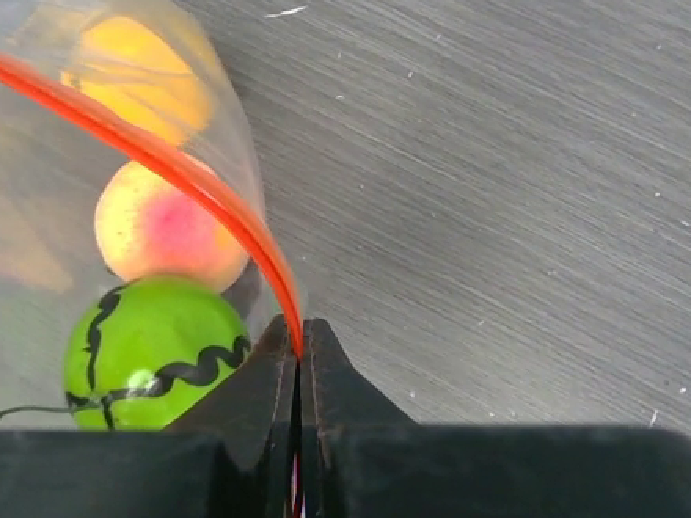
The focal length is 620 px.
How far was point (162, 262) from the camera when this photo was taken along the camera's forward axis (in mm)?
271

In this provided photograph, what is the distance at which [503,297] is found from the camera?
1.150 feet

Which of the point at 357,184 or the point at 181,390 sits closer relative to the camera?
the point at 181,390

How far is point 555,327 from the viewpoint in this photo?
34.8cm

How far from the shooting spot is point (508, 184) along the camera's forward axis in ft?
1.157

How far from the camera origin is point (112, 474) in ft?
0.105

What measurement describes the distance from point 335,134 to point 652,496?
0.337 m

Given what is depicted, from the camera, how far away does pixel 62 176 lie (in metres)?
0.372

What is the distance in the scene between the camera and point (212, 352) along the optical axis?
0.248 m

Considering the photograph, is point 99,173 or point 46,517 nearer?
point 46,517

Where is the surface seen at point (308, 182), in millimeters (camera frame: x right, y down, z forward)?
(-22, -44, 358)

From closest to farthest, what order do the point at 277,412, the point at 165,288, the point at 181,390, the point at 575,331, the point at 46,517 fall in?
the point at 46,517 < the point at 277,412 < the point at 181,390 < the point at 165,288 < the point at 575,331

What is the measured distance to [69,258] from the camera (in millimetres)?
367

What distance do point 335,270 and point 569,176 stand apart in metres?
0.141

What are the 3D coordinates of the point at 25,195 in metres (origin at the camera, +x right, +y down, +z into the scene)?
(-0.199, -0.040, 0.372)

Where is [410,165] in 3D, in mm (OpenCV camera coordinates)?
(37, -53, 356)

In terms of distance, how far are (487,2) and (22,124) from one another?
292 millimetres

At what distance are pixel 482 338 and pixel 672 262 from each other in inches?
4.36

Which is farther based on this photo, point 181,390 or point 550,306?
point 550,306

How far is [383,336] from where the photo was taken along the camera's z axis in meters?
0.353

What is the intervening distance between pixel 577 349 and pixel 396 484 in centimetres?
34.1

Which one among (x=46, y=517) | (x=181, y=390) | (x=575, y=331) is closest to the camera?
(x=46, y=517)

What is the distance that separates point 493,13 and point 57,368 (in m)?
0.330
